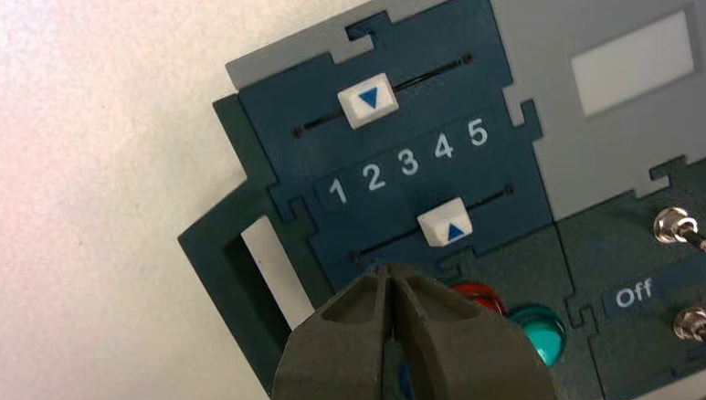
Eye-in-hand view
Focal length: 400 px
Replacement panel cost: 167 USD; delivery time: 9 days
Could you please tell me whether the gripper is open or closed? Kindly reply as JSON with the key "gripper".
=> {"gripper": "closed"}
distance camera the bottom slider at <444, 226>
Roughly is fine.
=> 15 centimetres.
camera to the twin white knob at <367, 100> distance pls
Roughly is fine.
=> 14 centimetres.
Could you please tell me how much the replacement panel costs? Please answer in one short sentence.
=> The replacement panel costs 167 USD.
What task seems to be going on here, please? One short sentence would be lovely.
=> The robot seems to be getting ready to operate the controls on a panel.
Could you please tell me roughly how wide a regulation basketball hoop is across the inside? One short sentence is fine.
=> A regulation basketball hoop is about 46 centimetres (18 inches) across the inside.
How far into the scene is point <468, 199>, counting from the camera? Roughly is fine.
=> 16 centimetres.
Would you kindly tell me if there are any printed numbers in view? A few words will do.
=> Yes, there are.
